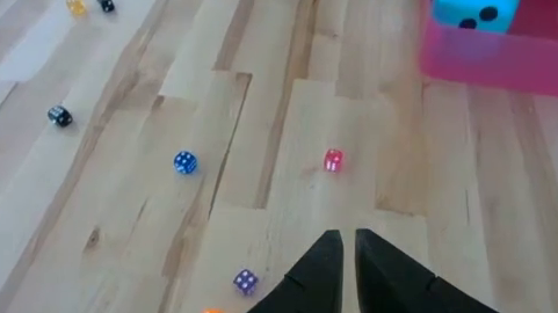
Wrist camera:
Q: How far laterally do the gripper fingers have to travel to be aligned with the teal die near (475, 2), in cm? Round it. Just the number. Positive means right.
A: 14
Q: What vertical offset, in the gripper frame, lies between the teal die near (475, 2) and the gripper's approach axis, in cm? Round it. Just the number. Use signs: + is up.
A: 9
